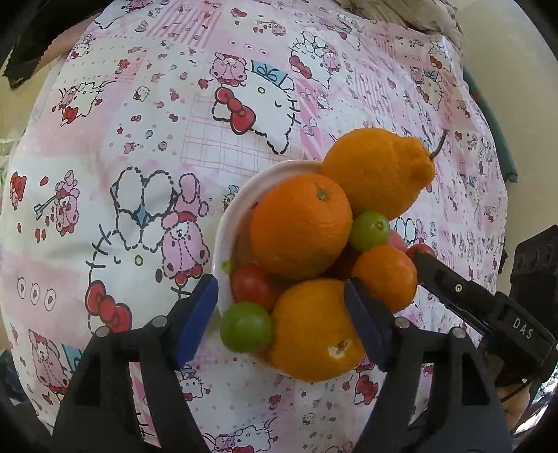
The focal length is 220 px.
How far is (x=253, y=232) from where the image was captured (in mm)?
144

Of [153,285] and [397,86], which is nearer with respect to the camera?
[153,285]

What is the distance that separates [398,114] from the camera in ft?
1.080

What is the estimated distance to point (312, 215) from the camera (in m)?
0.122

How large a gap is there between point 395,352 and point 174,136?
0.202 metres

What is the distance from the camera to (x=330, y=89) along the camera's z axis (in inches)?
10.54

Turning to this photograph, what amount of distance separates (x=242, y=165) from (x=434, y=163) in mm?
161

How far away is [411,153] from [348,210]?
66mm

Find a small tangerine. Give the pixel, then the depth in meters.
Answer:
[387,275], 0.106 meters

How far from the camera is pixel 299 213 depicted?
123 millimetres

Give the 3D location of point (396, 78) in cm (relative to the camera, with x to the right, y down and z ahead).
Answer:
(27.7, -34.7, 37.1)

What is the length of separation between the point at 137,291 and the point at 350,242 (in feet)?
0.517

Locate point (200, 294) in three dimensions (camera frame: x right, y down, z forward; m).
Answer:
(-0.039, 0.034, 0.095)

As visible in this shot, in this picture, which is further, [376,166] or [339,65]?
[339,65]

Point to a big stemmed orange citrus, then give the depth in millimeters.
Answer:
[377, 171], 138 millimeters

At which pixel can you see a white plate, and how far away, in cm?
[241,194], 15.7 cm

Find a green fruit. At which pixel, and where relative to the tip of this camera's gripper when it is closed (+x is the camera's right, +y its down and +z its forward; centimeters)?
[246, 328], offset (-1.9, 2.5, -2.0)

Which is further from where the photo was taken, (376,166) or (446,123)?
(446,123)

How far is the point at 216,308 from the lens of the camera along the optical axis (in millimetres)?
148

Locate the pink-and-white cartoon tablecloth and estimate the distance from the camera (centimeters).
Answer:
[139,139], 13.9 centimeters

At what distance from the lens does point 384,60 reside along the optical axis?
0.382 metres

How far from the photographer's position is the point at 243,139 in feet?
0.608
